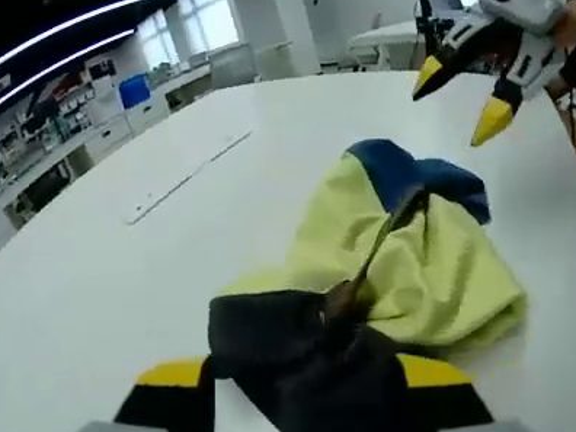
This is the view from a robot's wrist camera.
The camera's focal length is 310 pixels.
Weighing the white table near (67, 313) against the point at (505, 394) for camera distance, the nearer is the point at (505, 394).
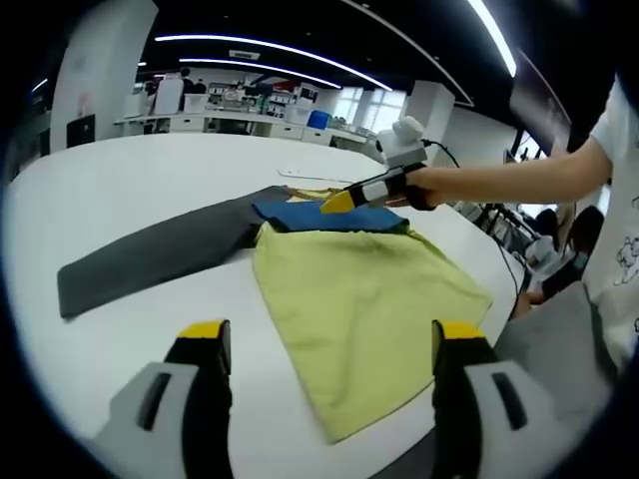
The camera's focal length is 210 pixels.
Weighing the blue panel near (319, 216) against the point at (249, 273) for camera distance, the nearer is the point at (249, 273).
